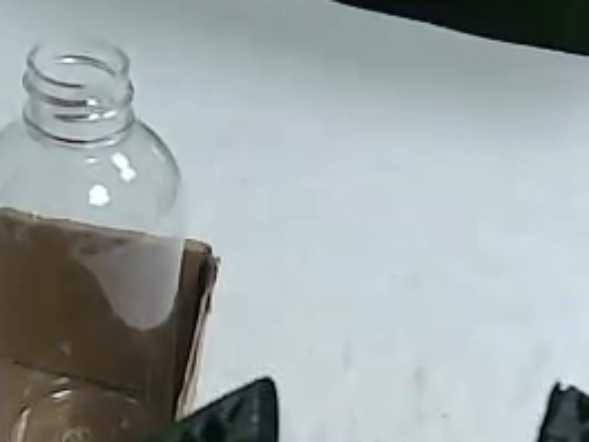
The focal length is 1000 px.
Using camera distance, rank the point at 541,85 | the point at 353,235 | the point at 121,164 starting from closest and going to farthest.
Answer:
the point at 121,164 → the point at 353,235 → the point at 541,85

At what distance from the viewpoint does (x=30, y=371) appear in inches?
8.99

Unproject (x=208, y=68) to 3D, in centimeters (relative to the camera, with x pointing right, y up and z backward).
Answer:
(-3.4, 6.0, -40.0)

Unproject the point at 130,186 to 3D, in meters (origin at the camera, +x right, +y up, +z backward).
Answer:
(-0.031, 0.006, -0.192)

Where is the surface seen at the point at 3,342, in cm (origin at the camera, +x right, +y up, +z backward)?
(-6.3, -2.6, -22.0)

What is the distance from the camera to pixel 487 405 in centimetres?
27.9

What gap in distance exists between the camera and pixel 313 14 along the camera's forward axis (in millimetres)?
445

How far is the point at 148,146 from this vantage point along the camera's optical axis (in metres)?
0.20

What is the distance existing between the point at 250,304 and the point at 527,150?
141mm

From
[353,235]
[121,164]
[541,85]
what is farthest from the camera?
[541,85]

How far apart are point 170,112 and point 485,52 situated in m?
0.15

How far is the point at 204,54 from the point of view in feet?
1.34

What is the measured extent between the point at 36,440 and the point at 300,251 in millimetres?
108

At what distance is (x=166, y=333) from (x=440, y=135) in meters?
0.19

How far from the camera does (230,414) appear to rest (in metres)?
0.13

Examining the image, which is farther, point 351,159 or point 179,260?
point 351,159

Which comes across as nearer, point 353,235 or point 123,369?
point 123,369

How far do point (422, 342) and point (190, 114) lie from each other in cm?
13.2

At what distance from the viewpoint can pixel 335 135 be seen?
0.37 metres

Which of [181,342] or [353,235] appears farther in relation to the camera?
[353,235]

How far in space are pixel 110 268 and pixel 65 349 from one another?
0.03m

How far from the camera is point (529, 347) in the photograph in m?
0.30

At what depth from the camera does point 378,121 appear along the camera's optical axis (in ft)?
1.26
